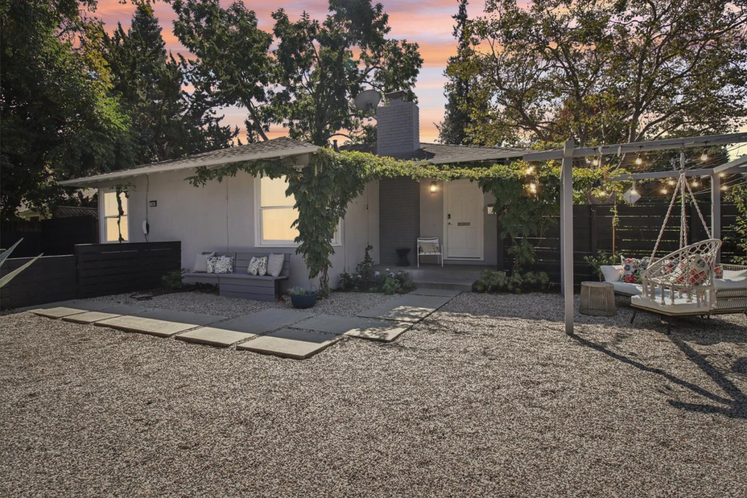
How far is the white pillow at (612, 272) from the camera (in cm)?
630.1
